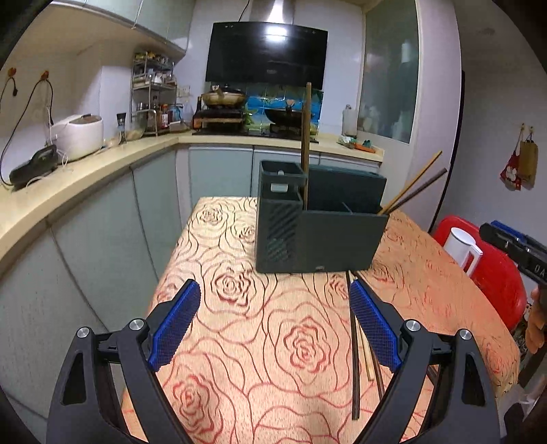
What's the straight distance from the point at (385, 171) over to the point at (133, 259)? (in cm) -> Close to 134.4 cm.
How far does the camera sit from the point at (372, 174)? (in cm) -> Roughly 32.6 cm.
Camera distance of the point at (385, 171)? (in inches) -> It's roughly 42.0 in from the lens.
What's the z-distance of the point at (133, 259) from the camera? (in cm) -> 71.3 cm or so.
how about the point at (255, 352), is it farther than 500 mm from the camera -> no
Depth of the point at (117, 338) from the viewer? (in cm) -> Its depth is about 5.6 cm.
